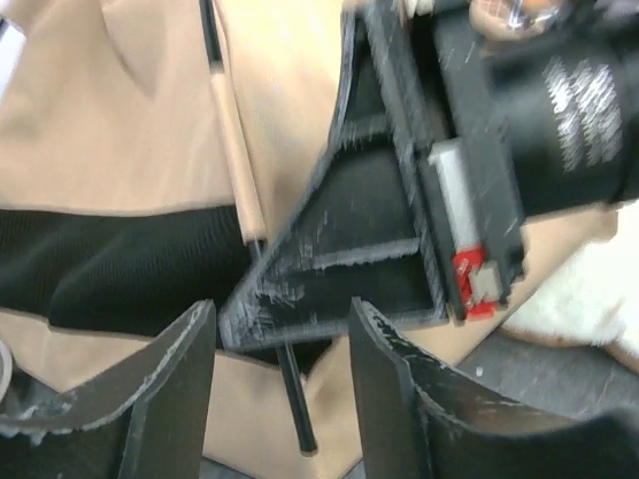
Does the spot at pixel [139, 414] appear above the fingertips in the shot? No.
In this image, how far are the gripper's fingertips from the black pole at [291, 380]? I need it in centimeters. 5.1 centimeters.
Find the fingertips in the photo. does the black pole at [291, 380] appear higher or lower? Lower.
